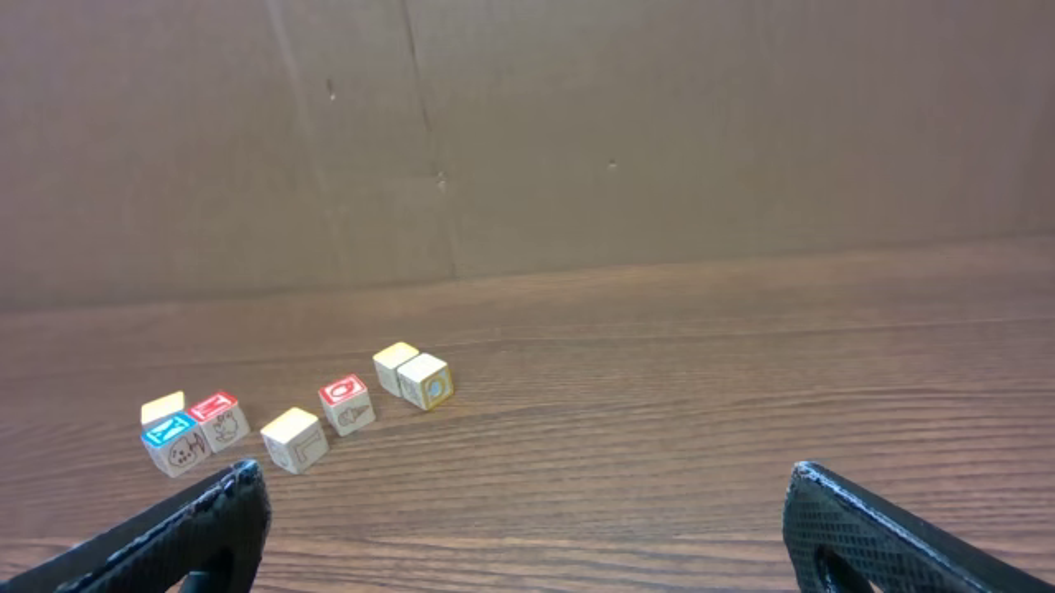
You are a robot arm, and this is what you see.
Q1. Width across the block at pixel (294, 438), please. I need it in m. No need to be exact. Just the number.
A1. 0.04

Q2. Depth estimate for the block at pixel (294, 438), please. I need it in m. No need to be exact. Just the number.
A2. 0.37

